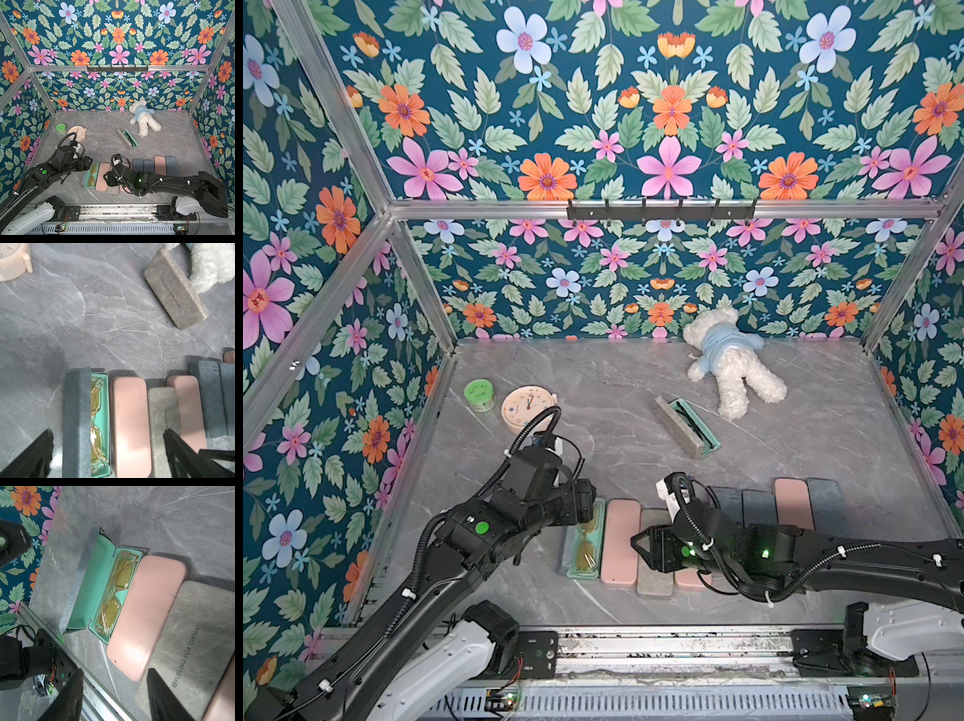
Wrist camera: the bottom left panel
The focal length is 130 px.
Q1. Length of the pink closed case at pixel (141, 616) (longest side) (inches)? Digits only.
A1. 6.2

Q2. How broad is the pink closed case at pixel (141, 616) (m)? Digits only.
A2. 0.063

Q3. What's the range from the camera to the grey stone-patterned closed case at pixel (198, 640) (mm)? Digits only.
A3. 139

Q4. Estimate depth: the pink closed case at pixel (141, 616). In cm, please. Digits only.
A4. 18.3

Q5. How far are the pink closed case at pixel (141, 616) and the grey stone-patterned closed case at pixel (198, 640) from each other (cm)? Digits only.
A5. 6.9

